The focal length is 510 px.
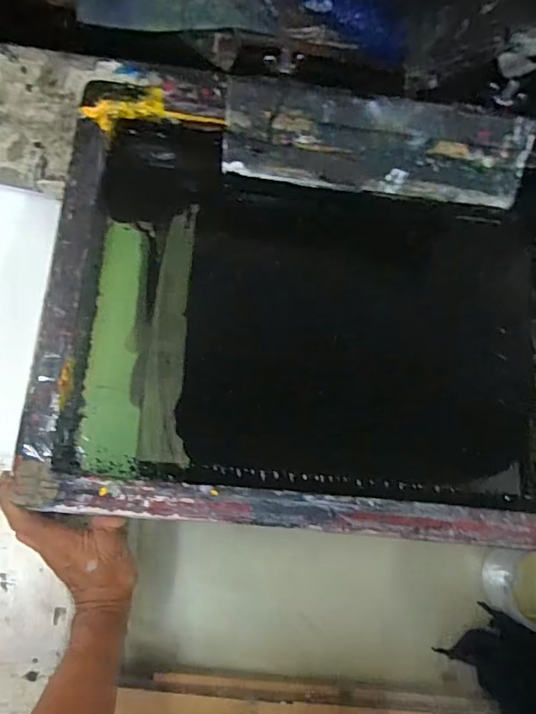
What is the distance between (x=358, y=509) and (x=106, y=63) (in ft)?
1.689

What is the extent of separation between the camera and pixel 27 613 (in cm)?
45.2

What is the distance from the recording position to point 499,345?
51.8cm

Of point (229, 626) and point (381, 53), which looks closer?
point (229, 626)

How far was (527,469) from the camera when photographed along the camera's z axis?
1.531 feet

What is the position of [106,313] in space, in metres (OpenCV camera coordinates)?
(-0.147, -0.033, 0.477)

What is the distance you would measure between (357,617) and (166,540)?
0.227 m

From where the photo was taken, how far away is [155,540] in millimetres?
510

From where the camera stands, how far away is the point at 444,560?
512 mm

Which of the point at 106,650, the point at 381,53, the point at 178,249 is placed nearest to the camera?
the point at 106,650

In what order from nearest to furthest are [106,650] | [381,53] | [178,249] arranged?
[106,650] < [178,249] < [381,53]

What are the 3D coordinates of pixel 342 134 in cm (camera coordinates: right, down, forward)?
(6.9, -19.7, 52.4)

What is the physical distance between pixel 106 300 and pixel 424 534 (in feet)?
1.140

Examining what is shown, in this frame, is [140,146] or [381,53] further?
[381,53]

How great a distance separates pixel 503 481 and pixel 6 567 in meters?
0.480

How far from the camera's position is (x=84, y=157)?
503mm

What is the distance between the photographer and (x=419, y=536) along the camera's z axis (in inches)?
15.81

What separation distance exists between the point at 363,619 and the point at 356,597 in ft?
0.082

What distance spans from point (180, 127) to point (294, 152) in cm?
11.3

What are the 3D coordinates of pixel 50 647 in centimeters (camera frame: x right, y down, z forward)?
(-21.0, 28.3, 44.4)

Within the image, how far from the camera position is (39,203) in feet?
1.749

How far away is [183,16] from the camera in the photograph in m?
0.797

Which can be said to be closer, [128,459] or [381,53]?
[128,459]
